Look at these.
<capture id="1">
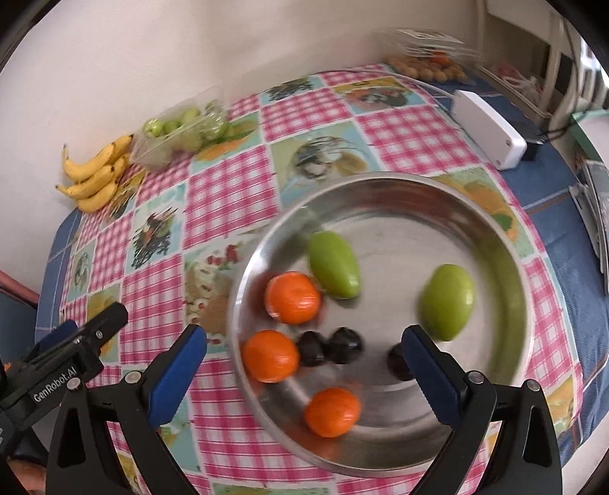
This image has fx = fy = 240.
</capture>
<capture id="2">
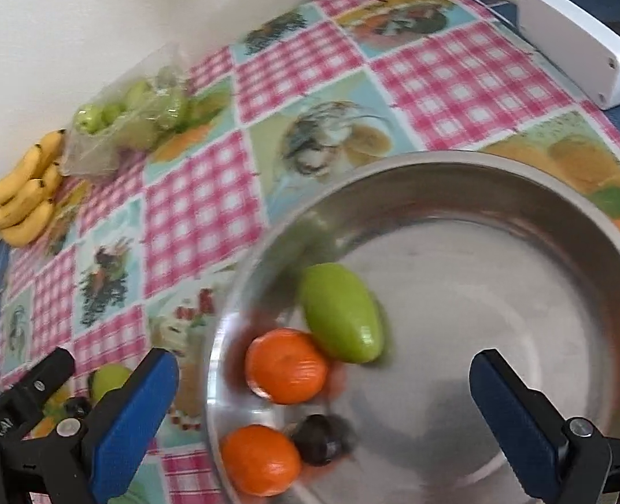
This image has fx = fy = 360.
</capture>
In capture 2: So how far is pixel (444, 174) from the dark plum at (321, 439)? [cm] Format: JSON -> {"result_cm": 15.2}
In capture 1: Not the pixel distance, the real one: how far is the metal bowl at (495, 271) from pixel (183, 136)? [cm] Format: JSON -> {"result_cm": 42.3}
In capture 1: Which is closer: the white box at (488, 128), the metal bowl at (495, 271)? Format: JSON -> {"result": "metal bowl"}
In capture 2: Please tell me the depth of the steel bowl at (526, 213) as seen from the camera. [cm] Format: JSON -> {"result_cm": 16.2}
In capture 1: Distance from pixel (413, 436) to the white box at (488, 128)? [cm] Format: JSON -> {"result_cm": 32.2}
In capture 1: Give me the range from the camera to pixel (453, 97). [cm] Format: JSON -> {"result_cm": 24.3}
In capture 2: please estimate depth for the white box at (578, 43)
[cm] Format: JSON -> {"result_cm": 16.3}
